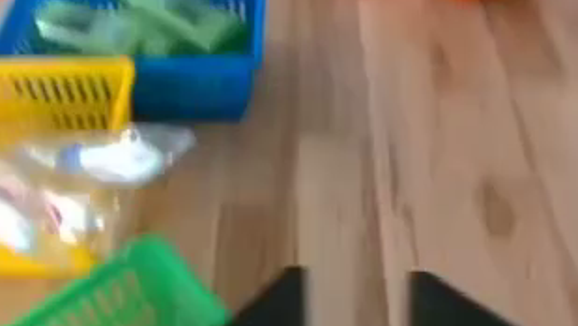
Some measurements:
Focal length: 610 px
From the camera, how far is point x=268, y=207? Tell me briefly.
Point x=268, y=207 has a depth from the camera of 335 mm.
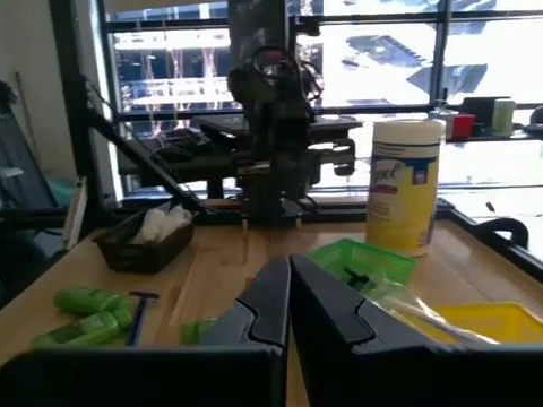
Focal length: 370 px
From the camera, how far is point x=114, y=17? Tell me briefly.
Point x=114, y=17 has a depth from the camera of 3232 mm.
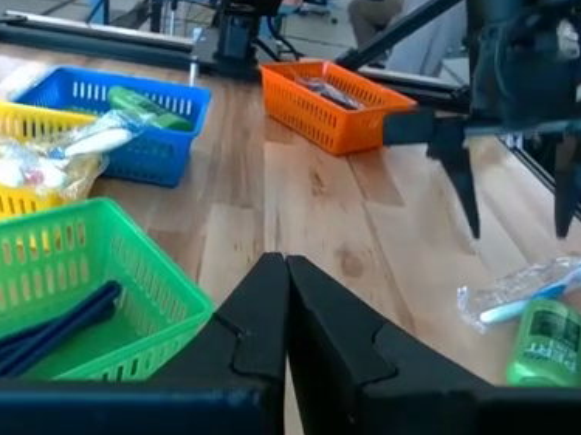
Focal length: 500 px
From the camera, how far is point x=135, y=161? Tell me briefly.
Point x=135, y=161 has a depth from the camera of 400 mm.
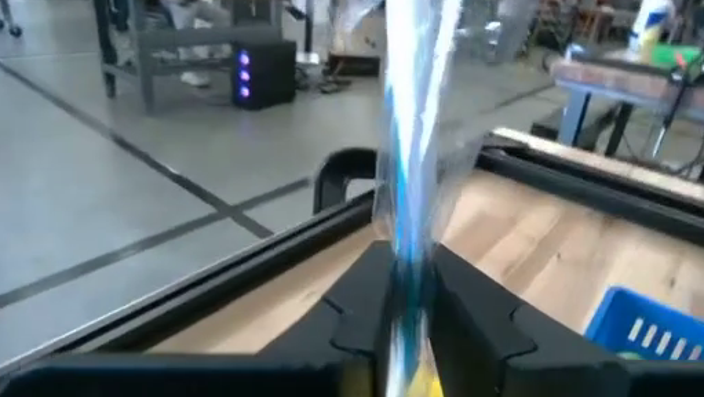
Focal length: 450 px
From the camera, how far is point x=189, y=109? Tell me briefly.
Point x=189, y=109 has a depth from the camera of 3158 mm.
